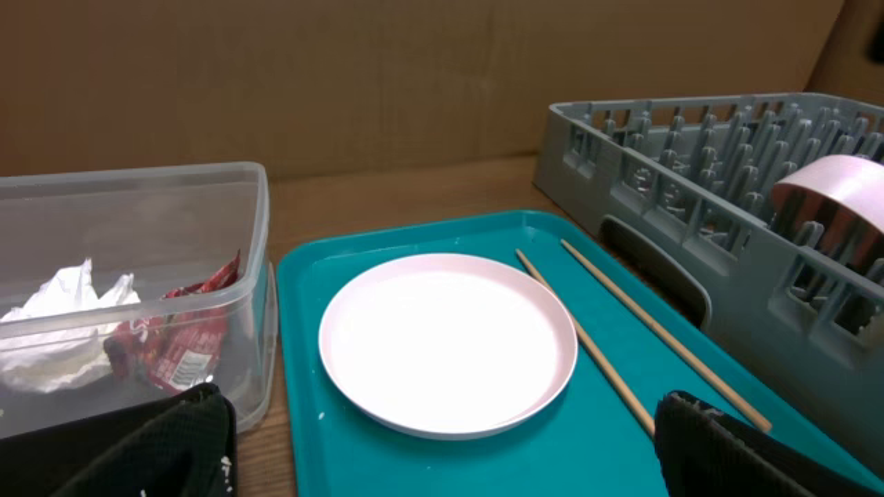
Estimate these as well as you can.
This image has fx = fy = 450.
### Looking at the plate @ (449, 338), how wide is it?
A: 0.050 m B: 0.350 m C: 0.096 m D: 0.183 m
D

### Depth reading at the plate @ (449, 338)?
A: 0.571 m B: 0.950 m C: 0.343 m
C

